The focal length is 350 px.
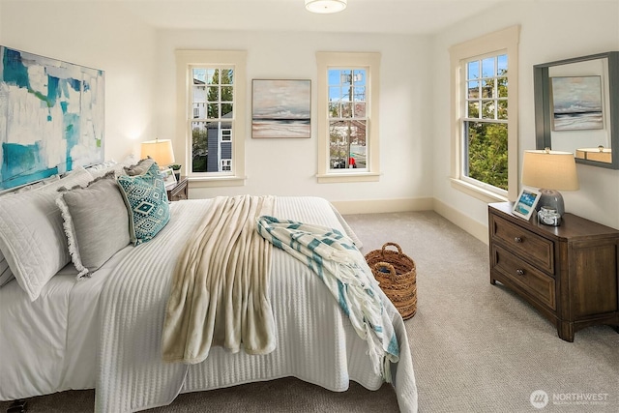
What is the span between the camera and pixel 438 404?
1.71 meters

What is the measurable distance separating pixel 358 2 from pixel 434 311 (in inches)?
123

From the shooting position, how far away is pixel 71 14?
2.73 meters

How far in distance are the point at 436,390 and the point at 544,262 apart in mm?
1190

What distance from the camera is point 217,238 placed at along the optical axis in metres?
2.04

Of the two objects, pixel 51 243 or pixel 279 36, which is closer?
pixel 51 243

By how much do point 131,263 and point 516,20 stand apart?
3.92m

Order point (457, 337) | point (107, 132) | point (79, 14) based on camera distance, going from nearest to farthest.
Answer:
point (457, 337)
point (79, 14)
point (107, 132)

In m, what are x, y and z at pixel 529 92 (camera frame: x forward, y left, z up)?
(3.31, -2.06, 1.07)

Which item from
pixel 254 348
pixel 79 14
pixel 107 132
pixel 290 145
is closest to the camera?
pixel 254 348

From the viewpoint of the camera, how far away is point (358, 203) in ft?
17.7

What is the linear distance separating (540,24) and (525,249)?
6.70ft

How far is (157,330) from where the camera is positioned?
1.58 m

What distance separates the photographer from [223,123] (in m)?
5.07

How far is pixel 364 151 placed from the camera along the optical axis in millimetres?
5395

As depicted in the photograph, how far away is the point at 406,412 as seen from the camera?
5.24ft

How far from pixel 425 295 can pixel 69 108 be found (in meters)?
3.10

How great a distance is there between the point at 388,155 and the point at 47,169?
13.7 ft

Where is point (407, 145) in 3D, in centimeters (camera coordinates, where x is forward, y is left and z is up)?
(534, -148, 92)

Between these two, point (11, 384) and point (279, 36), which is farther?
point (279, 36)

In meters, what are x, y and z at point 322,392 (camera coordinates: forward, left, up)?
(1.80, -0.07, -0.94)

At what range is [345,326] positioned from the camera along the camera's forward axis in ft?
5.47

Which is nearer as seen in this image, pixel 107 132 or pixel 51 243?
pixel 51 243
